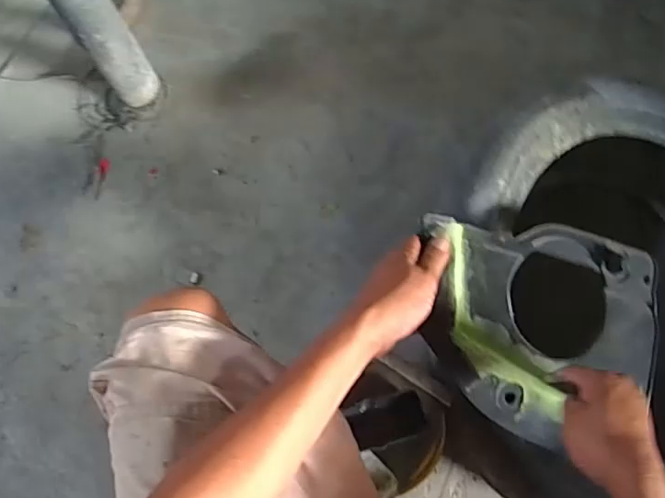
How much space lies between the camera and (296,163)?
2.875 ft

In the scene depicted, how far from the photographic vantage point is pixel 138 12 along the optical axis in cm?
100.5

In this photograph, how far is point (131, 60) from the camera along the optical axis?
77.9 centimetres

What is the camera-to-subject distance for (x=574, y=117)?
2.201 feet

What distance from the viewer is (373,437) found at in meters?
0.569

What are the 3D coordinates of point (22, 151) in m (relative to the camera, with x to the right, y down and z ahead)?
(-0.552, -0.189, 0.911)

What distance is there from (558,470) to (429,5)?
2.569 ft

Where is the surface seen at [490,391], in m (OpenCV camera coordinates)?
(0.166, 0.136, 0.547)

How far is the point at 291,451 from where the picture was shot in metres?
0.421

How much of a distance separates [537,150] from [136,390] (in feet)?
1.734

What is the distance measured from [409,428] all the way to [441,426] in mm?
47

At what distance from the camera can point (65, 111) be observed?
0.931 metres

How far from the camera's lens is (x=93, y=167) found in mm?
889

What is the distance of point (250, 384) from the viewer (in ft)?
1.547

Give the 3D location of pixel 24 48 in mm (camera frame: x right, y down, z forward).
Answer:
(-607, -437, 1000)

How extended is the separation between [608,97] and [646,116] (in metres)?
0.075
